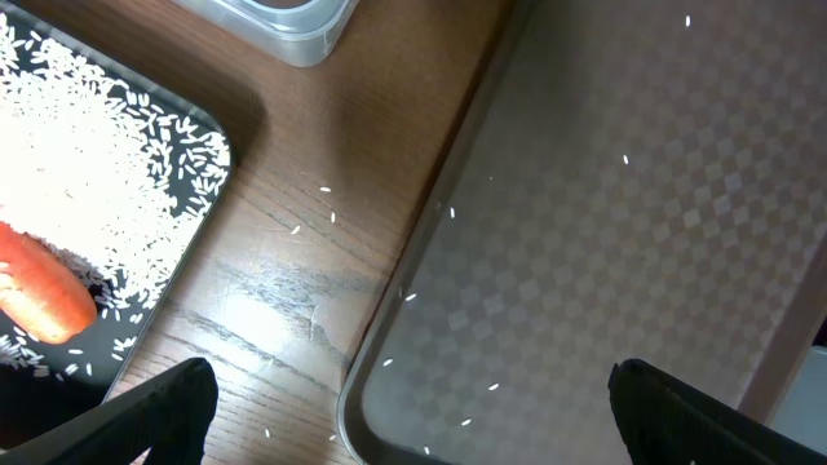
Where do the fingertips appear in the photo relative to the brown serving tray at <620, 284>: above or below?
below
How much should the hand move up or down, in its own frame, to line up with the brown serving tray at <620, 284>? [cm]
down 8.2
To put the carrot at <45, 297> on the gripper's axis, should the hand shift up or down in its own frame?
down
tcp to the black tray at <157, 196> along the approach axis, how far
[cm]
13.7
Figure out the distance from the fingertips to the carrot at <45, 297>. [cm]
21.3
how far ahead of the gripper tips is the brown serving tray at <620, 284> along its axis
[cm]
16.6
